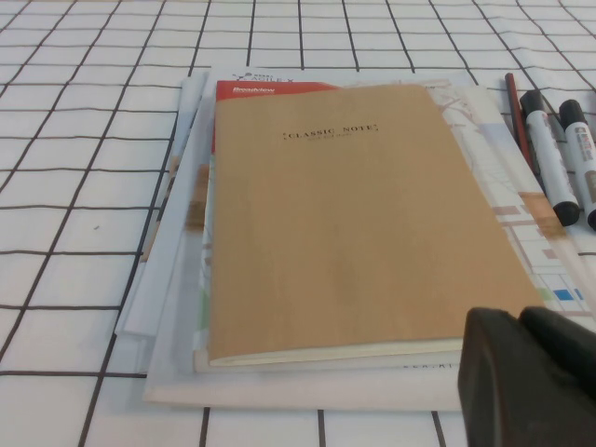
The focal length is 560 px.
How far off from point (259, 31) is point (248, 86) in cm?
17.1

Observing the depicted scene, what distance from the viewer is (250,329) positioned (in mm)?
232

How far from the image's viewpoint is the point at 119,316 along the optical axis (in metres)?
0.280

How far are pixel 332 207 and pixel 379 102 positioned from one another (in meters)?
0.111

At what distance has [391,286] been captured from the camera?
0.815 feet

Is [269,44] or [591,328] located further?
[269,44]

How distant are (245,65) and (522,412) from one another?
470 mm

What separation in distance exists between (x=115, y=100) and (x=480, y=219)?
0.994 feet

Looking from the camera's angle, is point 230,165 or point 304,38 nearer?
point 230,165

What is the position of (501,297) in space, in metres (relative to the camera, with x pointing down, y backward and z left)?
(0.028, -0.243, -0.090)

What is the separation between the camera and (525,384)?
7.7 cm

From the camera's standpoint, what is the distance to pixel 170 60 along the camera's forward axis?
0.505m

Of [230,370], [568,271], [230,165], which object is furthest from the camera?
[230,165]

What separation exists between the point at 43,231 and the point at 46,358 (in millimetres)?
94

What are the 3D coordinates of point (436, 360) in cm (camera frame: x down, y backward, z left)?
(5.6, -24.5, -6.2)

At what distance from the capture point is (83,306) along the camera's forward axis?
0.285m

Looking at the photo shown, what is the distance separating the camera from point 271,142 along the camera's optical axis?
33.8 centimetres

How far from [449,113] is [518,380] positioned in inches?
12.99

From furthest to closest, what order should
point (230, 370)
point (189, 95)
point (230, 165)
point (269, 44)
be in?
point (269, 44), point (189, 95), point (230, 165), point (230, 370)

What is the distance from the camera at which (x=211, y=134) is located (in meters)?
0.379

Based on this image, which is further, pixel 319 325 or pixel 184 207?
pixel 184 207

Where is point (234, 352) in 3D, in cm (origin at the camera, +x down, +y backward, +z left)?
(4.8, -22.4, 2.3)

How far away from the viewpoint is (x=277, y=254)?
0.871ft
